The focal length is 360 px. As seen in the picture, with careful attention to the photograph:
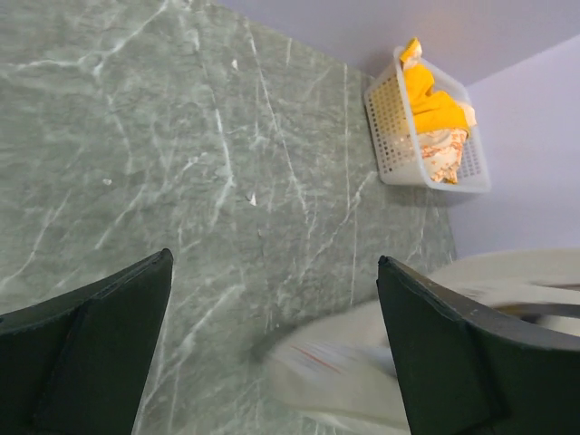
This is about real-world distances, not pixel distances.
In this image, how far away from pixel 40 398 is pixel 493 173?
941 millimetres

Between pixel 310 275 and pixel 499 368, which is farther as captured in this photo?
pixel 310 275

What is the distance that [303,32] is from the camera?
58.9cm

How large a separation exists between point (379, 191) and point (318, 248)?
0.22 meters

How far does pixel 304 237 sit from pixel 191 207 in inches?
7.05

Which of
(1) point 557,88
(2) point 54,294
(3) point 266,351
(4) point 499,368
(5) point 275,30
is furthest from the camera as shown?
(1) point 557,88

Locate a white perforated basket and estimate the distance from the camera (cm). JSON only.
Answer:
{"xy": [399, 136], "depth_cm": 62.5}

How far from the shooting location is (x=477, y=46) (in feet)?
2.32

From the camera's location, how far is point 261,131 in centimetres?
50.1

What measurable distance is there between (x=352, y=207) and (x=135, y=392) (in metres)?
0.52

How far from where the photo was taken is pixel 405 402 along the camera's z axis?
0.374 feet

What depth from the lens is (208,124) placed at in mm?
441

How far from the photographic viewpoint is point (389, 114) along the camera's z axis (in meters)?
0.65

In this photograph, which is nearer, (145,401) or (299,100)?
(145,401)

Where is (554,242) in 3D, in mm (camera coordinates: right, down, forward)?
(566, 48, 748)

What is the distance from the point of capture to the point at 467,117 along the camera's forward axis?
0.73m

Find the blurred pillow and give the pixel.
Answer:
(362, 372)

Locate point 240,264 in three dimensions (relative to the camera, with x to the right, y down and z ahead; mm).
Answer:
(-58, 54, 429)

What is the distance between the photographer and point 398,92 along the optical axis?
61.5 cm
